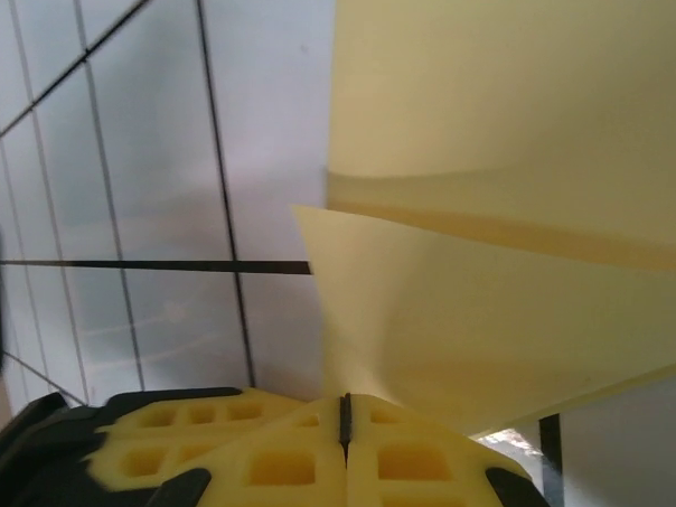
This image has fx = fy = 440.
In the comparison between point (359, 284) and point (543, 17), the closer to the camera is point (543, 17).
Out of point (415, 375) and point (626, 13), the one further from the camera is point (415, 375).
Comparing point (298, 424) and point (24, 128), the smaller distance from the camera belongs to point (298, 424).
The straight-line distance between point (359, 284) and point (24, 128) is 30.0 cm.
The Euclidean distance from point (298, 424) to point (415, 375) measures 3.8 cm.
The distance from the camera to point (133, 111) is 18.4 cm.
